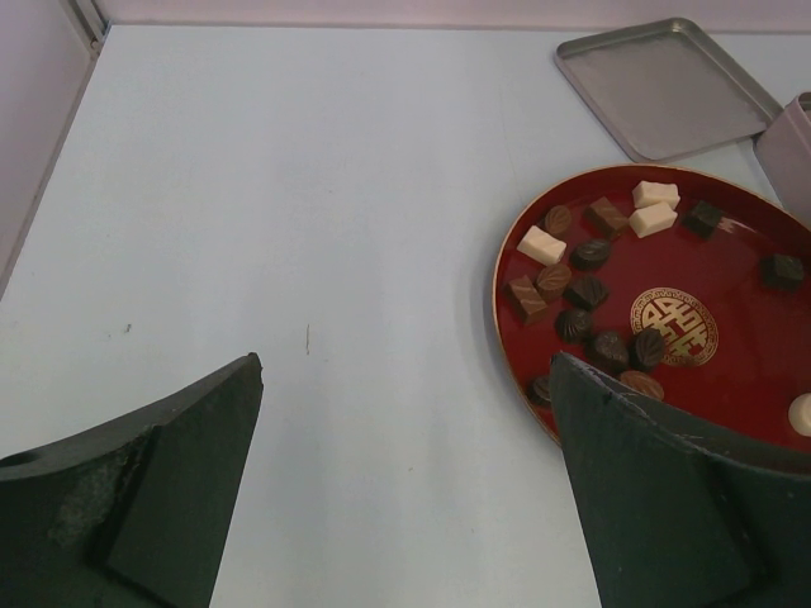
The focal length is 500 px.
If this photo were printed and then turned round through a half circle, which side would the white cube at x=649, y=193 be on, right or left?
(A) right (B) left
B
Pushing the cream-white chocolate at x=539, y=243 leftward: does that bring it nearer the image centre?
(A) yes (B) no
A
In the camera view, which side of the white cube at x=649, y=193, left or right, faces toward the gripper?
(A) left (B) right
A
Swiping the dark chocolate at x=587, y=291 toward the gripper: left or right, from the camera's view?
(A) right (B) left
B
